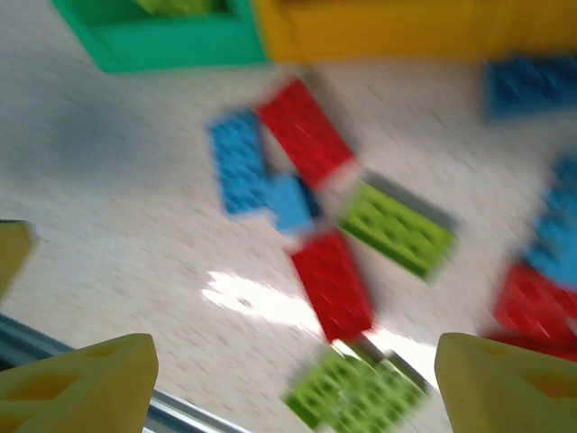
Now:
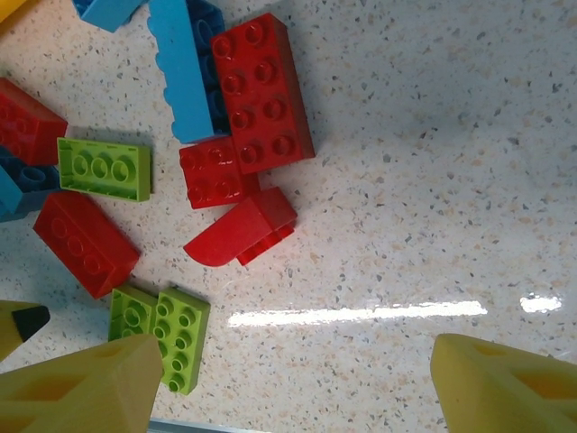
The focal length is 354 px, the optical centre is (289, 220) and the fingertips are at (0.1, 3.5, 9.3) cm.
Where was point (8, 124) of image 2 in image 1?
[309, 143]
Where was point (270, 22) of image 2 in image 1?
out of view
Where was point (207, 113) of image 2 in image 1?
out of view
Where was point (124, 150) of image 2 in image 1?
[426, 223]
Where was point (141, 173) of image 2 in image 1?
[436, 254]
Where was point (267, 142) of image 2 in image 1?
out of view
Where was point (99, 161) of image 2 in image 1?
[395, 222]
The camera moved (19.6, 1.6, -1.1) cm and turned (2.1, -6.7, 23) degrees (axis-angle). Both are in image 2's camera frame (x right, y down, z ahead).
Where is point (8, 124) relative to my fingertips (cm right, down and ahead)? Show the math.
Match in image 1: (309, 143)
Lens distortion: small
With the camera's turn undone = (309, 143) rotated by (-2.1, 6.7, -23) degrees = (320, 146)
Parallax in x = 320 - 8 = 312 px
Pixels from centre = 320 - 289 = 31 px
Depth = (focal length * move right - pixels from centre * move ahead) / parallax = (354 * 19.6 - 31 * (-1.1)) / 312 = (6938.4 - (-34.1)) / 312 = 6972.5 / 312 = 22.3 cm
Right of the camera ~ -18.0 cm
Down from the camera ~ -6.1 cm
Offset = (right, down, depth) - fingertips = (-18.0, -6.1, 22.3) - (0.1, 3.5, 9.3) = (-18.1, -9.6, 13.0) cm
Between the fingers? no
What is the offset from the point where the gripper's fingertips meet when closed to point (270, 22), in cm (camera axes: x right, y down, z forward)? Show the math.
Match in image 1: out of view, so can't triangulate
Estimated depth ~ 14.9 cm
Right of the camera = (x - centre x) * depth / focal length = (270 - 289) * 14.9 / 354 = -0.8 cm
Down from the camera = (y - centre y) * depth / focal length = (22 - 220) * 14.9 / 354 = -8.3 cm
Offset = (right, down, depth) - fingertips = (-0.8, -8.3, 14.9) - (0.1, 3.5, 9.3) = (-0.9, -11.8, 5.6) cm
Between the fingers? no
